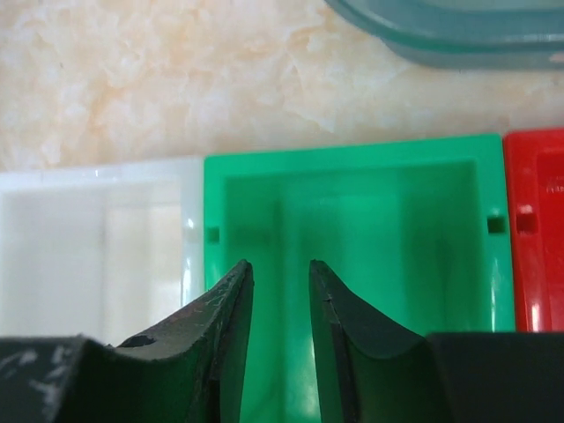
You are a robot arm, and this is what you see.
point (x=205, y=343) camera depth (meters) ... 0.07
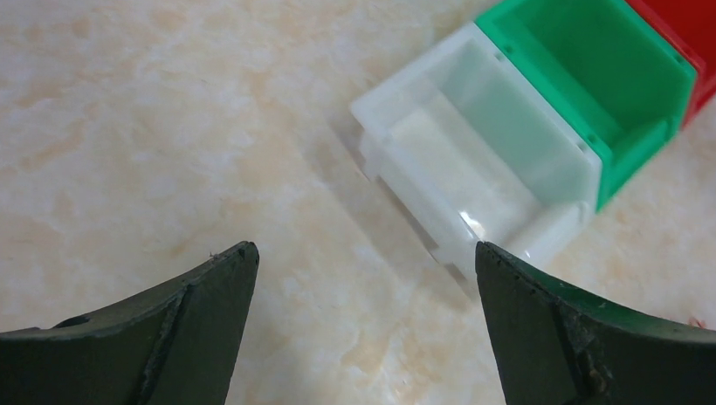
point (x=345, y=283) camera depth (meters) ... 0.30
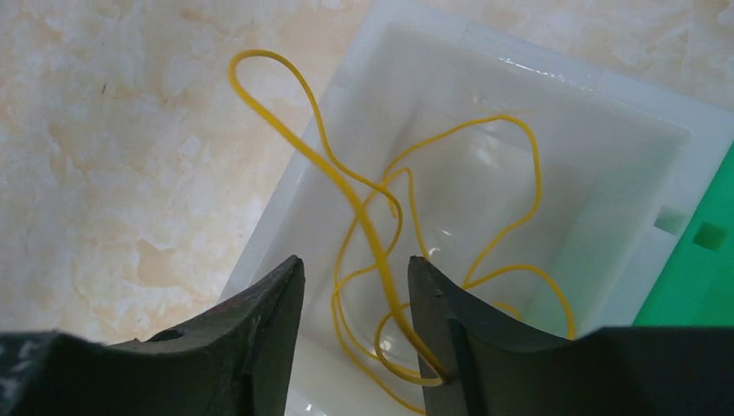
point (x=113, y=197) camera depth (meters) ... 0.25
